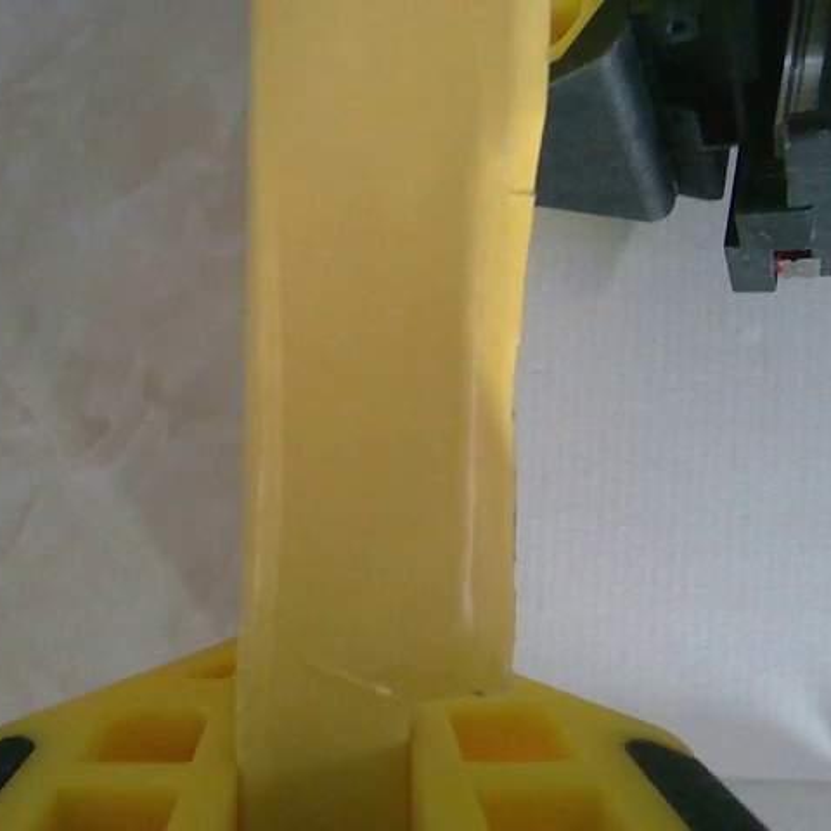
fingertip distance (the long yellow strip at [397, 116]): 7.0 centimeters
